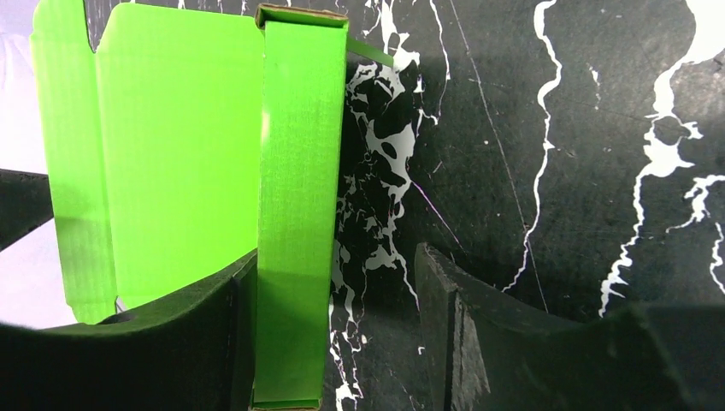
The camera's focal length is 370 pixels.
Question: Does the lid at pixel column 171, row 154 fall at a range of less than 300 millimeters from the camera? Answer yes or no.
Answer: yes

Question: Does pixel column 397, row 169 fall at a range of less than 400 millimeters from the camera? Answer yes or no.
Answer: yes

Question: Does pixel column 364, row 364 fall at a range of less than 100 millimeters from the camera? Answer yes or no.
Answer: no

Question: Does pixel column 442, row 20 fall at a range of less than 250 millimeters from the camera? Answer yes or no.
Answer: yes

Question: Does pixel column 221, row 118 fall at a range of less than 80 millimeters from the camera? Answer yes or no.
Answer: no

